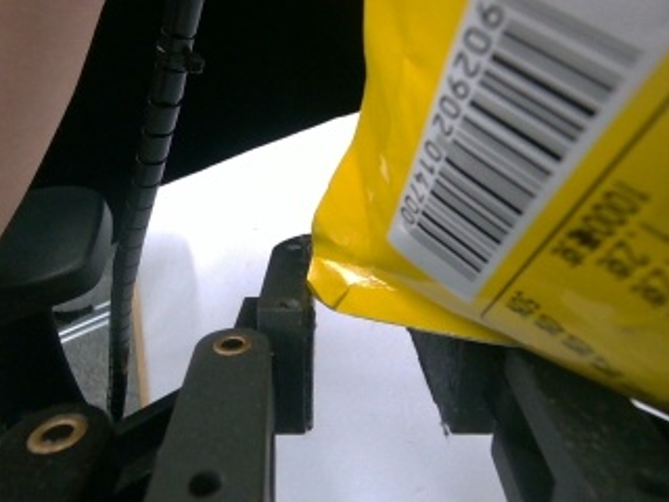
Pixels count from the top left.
what depth is the barcode @ x=500, y=134 at
Roughly is fine. about 2 in
Is it the spot at pixel x=318, y=434 or the spot at pixel x=222, y=383 that's closer to the camera? the spot at pixel x=222, y=383
Looking at this photo, what's the depth of the spot at pixel x=205, y=243? Roughly is fine. about 12 in
